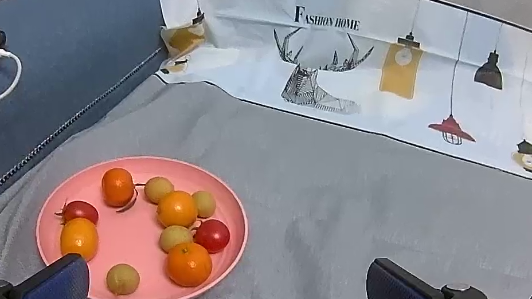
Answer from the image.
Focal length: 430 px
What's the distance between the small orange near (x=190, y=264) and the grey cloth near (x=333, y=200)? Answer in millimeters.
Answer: 197
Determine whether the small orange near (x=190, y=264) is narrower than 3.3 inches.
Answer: Yes
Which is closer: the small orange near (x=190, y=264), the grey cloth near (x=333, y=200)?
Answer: small orange
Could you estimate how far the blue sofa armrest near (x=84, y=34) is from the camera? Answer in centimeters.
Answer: 51.2
